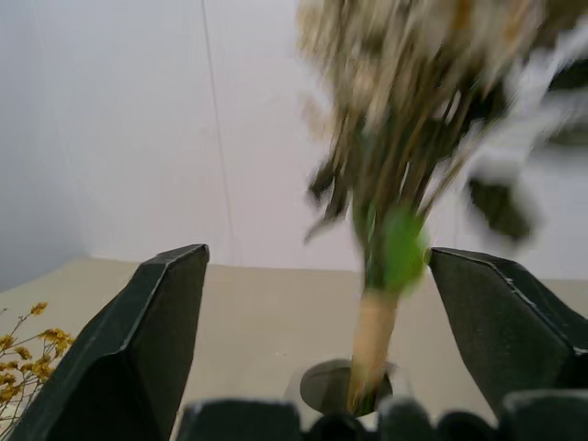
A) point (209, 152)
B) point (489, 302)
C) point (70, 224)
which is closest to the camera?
point (489, 302)

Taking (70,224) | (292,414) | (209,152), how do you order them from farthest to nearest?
(70,224), (209,152), (292,414)

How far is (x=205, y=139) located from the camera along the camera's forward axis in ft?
2.135

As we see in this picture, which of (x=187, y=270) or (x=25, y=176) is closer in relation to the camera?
(x=187, y=270)

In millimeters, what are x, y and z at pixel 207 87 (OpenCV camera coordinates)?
(-142, -227, 624)

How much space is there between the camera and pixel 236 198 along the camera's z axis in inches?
25.75

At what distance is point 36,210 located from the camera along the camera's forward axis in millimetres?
851

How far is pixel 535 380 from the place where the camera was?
6.4 cm

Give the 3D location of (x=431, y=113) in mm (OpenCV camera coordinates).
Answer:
(49, -36, 124)

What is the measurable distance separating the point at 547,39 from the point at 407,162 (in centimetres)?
5.3

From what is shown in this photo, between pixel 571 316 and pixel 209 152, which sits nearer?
pixel 571 316

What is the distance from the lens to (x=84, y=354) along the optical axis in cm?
5.8

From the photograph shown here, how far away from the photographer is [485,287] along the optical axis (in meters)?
0.077

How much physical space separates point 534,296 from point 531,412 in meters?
0.025

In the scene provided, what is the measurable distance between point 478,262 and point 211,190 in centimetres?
62.1

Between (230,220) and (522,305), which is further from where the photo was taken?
(230,220)

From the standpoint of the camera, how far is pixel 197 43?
0.607 m

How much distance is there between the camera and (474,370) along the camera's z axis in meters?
0.082

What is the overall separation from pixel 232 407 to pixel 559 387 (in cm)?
5.4

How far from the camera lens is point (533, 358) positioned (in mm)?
65

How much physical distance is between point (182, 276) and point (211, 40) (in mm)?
609

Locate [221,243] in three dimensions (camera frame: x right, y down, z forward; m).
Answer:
(-0.127, 0.045, 0.685)

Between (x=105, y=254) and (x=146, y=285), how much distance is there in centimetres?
83.1
